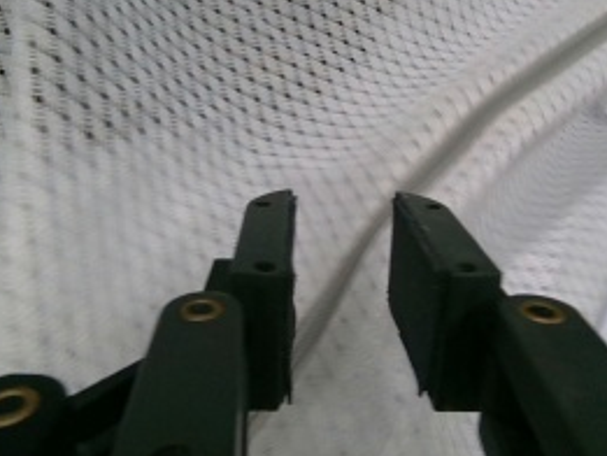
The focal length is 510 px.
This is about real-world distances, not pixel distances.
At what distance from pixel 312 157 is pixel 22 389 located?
0.492 feet

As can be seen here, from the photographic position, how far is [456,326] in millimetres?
80

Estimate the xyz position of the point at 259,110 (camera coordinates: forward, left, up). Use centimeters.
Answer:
(20.0, 1.7, 4.6)

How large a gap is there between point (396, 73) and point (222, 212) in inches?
3.76

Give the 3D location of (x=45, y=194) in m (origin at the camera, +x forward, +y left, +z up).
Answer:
(0.156, 0.080, 0.010)

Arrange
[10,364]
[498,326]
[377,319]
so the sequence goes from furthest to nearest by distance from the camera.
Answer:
1. [377,319]
2. [10,364]
3. [498,326]

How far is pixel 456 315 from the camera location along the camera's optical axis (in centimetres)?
8.0

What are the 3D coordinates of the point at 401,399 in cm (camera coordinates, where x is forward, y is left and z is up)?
(16.3, -3.2, -5.6)

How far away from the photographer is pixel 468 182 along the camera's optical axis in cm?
18.9

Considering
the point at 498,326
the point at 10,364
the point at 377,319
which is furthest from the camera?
the point at 377,319

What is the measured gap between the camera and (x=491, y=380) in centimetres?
7.7

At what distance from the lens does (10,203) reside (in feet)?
0.497

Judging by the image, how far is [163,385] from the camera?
0.200 feet

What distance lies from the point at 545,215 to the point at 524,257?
0.027 m

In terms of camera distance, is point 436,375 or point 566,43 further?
point 566,43

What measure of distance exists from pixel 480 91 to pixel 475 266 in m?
0.139

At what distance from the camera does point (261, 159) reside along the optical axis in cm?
19.6

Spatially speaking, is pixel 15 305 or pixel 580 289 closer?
pixel 15 305

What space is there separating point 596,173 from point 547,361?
0.662 feet

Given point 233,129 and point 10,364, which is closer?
point 10,364

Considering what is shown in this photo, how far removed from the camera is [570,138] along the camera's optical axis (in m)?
0.234

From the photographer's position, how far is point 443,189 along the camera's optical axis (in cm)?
18.7
